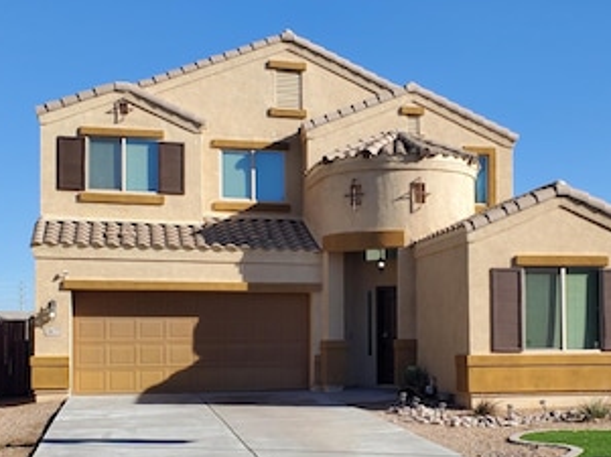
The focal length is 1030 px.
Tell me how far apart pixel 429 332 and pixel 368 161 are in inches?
162

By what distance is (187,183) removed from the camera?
24.9 meters

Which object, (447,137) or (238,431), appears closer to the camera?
(238,431)

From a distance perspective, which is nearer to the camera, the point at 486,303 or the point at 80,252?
the point at 486,303

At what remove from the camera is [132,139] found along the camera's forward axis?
81.2ft

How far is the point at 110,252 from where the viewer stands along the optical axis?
2275 cm

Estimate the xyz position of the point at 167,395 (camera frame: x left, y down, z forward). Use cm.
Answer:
(305, 369, 2296)

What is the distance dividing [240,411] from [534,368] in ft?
18.1

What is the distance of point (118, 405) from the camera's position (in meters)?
20.7

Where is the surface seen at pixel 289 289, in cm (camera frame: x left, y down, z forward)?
(37, 141, 2389)

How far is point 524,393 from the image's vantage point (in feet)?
60.6

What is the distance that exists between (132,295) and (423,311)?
6566mm

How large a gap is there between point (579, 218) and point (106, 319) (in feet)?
34.9

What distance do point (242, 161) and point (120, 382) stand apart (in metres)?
6.33

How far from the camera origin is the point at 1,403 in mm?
22817

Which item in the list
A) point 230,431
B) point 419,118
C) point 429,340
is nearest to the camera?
point 230,431

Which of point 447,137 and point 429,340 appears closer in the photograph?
point 429,340

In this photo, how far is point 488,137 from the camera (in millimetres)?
26817

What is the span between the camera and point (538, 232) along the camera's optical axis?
62.5 ft

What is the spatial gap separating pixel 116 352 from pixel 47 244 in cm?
281

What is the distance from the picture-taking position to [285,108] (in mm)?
26459

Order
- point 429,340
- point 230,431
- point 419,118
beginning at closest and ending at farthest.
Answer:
point 230,431, point 429,340, point 419,118

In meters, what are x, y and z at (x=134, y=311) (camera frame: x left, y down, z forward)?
(3.80, 1.88, 23.45)
